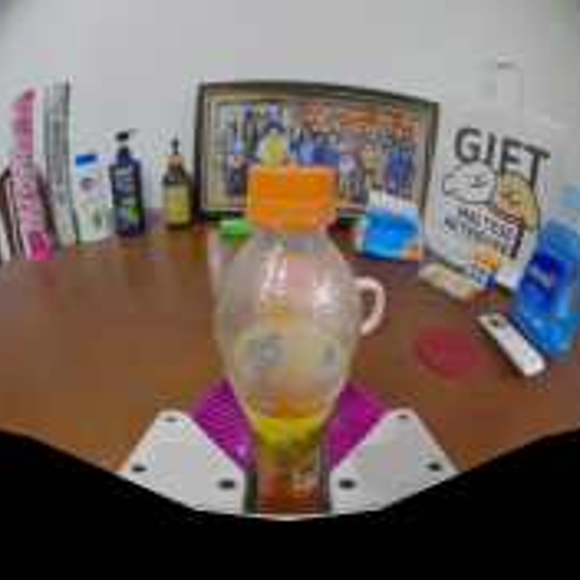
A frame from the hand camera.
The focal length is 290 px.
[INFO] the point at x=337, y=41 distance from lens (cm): 53.4
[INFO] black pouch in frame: no
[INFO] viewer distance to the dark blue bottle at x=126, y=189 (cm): 53.4
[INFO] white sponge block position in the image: not visible
